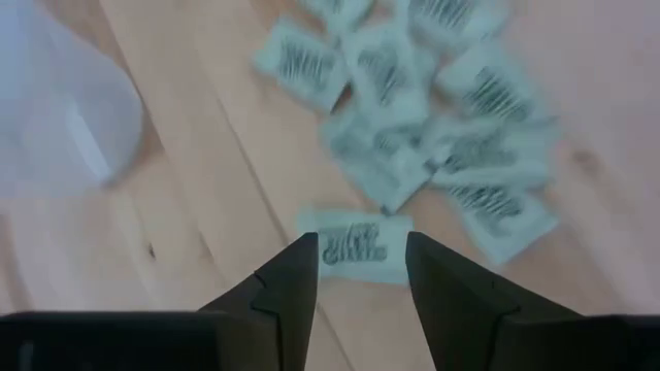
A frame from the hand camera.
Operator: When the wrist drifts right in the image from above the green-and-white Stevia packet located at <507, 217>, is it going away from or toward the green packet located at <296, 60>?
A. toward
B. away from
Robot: B
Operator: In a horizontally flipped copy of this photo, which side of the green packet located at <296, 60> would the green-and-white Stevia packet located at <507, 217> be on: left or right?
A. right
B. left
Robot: B
